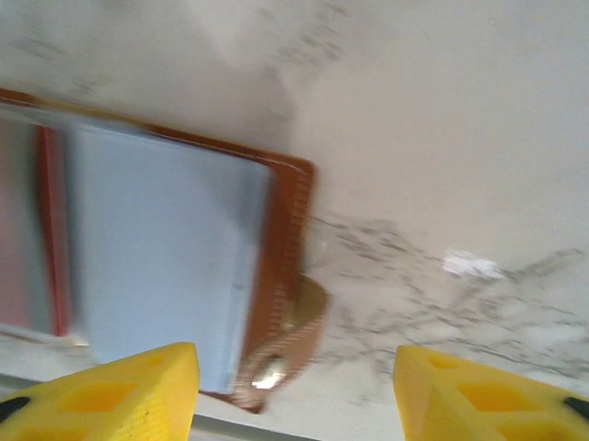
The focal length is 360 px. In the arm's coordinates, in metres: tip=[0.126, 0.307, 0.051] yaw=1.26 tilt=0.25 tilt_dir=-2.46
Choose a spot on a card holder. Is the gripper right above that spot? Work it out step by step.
Card holder: at (289, 303)
Spot straight below the gripper: (320, 292)
Error right in the image ≈ -0.011 m
Error up in the image ≈ -0.005 m
Image right, in the arm's axes = (cos(yaw), sin(yaw)) = (cos(1.26), sin(1.26)) = (0.306, 0.952)
Image up, in the arm's axes = (-sin(yaw), cos(yaw)) = (-0.952, 0.306)
Move = error right × image right + error up × image up = -0.011 × (0.306, 0.952) + (-0.005) × (-0.952, 0.306) = (0.001, -0.012) m
Goal = tip + move = (0.126, 0.307) + (0.001, -0.012) = (0.127, 0.295) m
Distance to move = √(0.001² + (-0.012)²) = 0.012 m
Lined up (within 0.02 m)? 0.012 < 0.02, so yes
